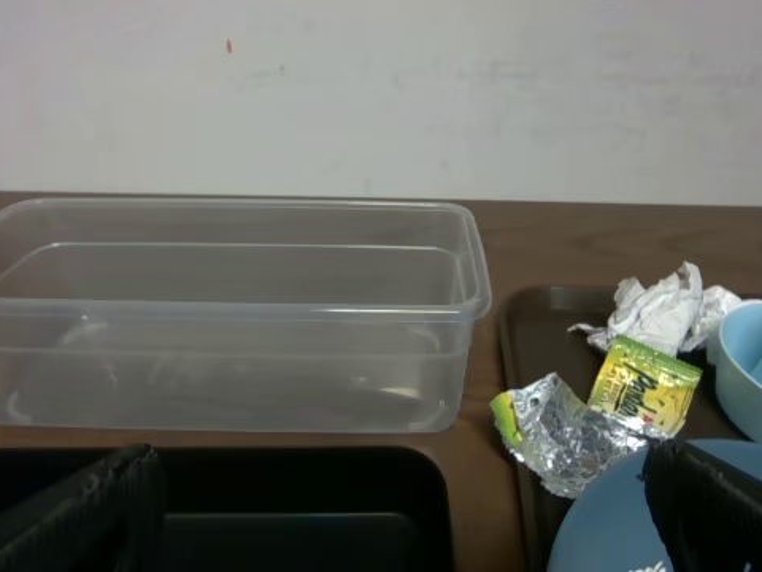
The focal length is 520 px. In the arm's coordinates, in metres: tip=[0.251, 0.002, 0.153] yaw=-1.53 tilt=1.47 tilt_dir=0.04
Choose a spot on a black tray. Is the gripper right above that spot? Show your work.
Black tray: at (277, 509)
Where the gripper would land: below the image
Gap right in the image ≈ -0.059 m
Gap up in the image ≈ 0.102 m
Image right, in the arm's axes = (cos(yaw), sin(yaw)) = (cos(-1.53), sin(-1.53)) = (0.041, -0.999)
Image up, in the arm's axes = (-sin(yaw), cos(yaw)) = (0.999, 0.041)
Move = gap right × image right + gap up × image up = -0.059 × (0.041, -0.999) + 0.102 × (0.999, 0.041) = (0.099, 0.063) m
Target = tip + move = (0.251, 0.002) + (0.099, 0.063) = (0.350, 0.065) m
Length of the move = √(0.099² + 0.063²) = 0.117 m
Lined up (within 0.02 m)? 0.117 ≥ 0.02, so no
